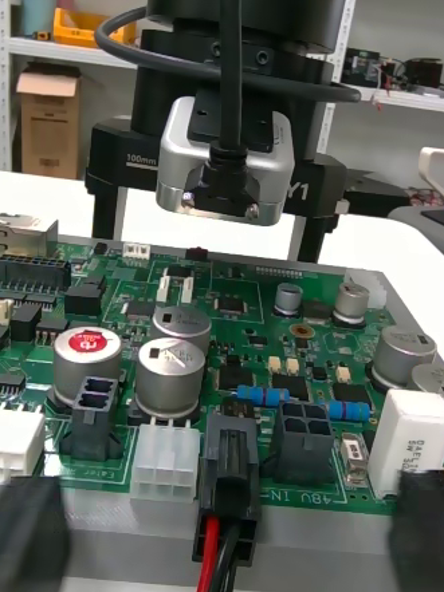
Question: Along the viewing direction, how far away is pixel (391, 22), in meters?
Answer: 2.48 m

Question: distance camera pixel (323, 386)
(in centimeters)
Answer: 17 cm

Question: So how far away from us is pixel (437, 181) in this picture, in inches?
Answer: 78 in

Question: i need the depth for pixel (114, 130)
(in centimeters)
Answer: 23 cm

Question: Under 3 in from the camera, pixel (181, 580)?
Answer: no

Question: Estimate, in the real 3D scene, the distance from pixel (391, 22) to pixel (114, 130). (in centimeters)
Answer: 275 cm

